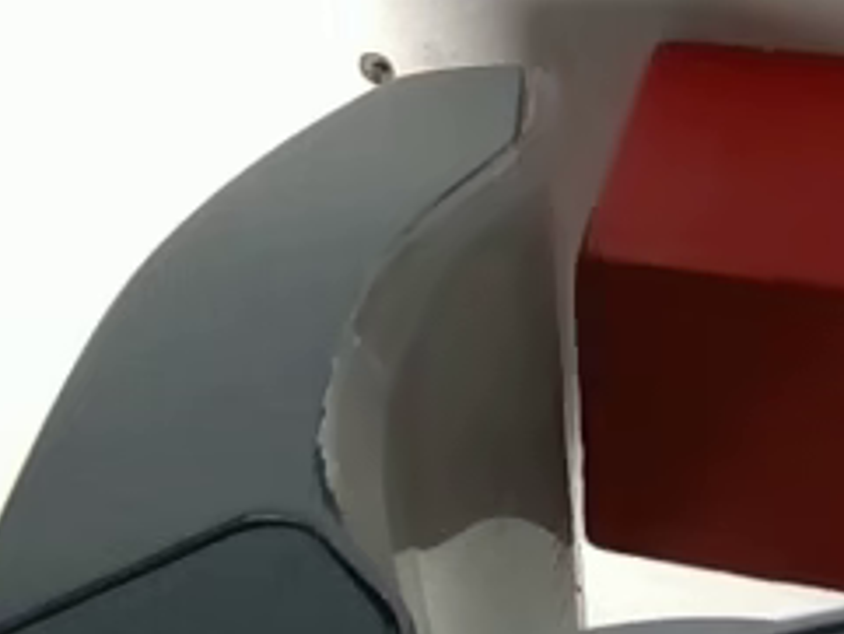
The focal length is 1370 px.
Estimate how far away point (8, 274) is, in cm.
20.6
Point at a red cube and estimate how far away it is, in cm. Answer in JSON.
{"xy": [803, 285], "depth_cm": 11.5}
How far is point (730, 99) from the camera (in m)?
0.140
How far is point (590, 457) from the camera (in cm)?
12.9
